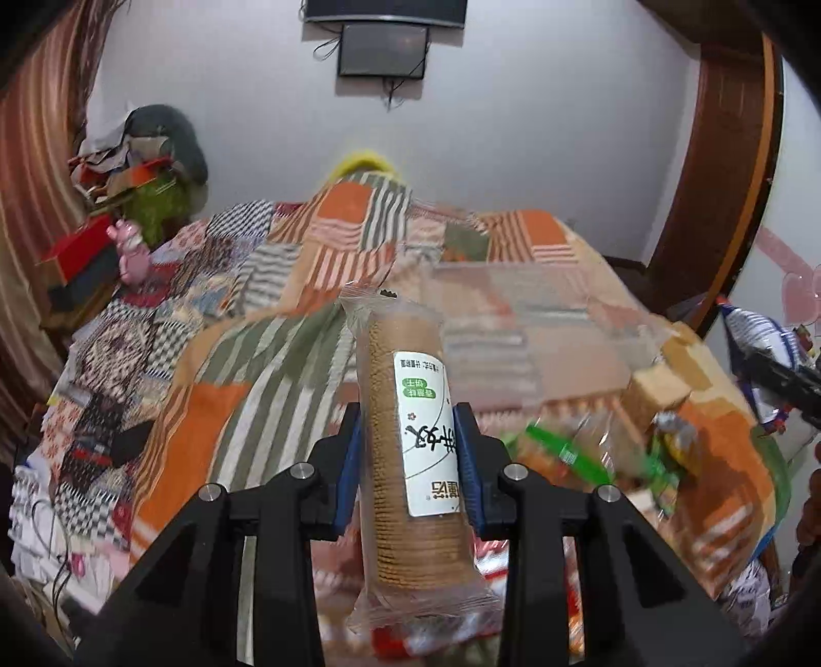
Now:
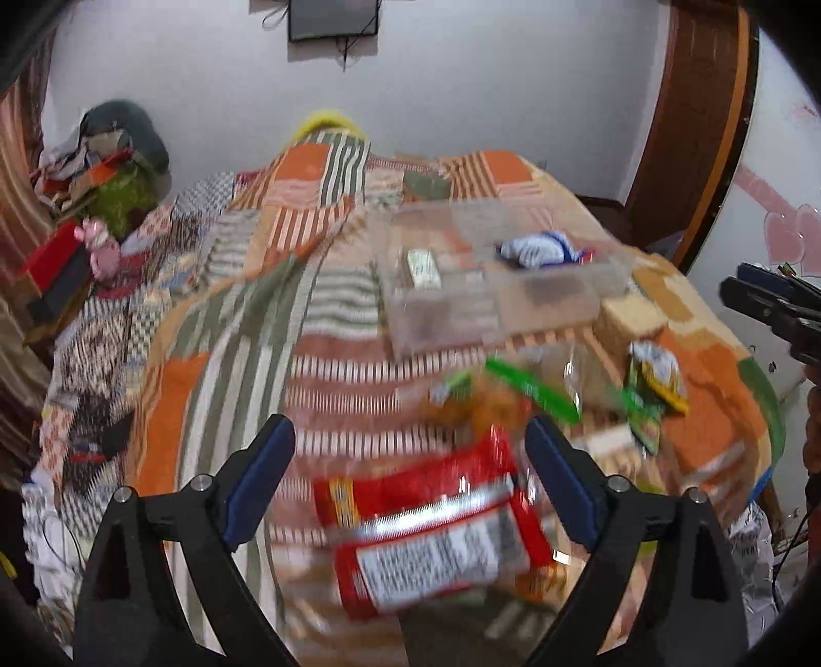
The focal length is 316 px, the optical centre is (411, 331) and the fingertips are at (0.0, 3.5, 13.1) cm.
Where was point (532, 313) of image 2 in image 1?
[568, 381]
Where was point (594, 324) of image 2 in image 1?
[622, 393]
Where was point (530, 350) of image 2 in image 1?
[569, 418]
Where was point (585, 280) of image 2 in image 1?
[617, 351]
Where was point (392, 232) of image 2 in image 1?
[434, 287]
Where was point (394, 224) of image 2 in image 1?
[436, 279]
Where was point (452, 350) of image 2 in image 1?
[493, 412]
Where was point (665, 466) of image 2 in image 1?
[679, 527]
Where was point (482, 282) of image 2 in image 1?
[520, 347]
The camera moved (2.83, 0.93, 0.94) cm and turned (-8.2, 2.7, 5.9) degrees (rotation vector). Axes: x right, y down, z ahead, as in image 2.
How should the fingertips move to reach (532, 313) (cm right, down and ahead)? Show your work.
In image 1: (568, 381)
Lens distortion: too large to triangulate
Depth by eye: about 27.2 cm
Right of the camera: about 11.0 cm
Down from the camera: about -1.6 cm
Offset = (right, down, depth) - fingertips = (11.0, -1.6, 27.2) - (0.0, 3.5, 13.1) = (11.0, -5.1, 14.1) cm
If I closed now, would that point be between the fingertips? no
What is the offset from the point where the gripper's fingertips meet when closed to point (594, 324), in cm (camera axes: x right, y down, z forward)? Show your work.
In image 1: (622, 393)
Lens distortion: too large to triangulate
Depth by eye: about 29.4 cm
Right of the camera: about 19.4 cm
Down from the camera: about -0.8 cm
Offset = (right, down, depth) - fingertips = (19.4, -0.8, 29.4) - (0.0, 3.5, 13.1) = (19.4, -4.3, 16.3) cm
If I closed now, would that point be between the fingertips? no
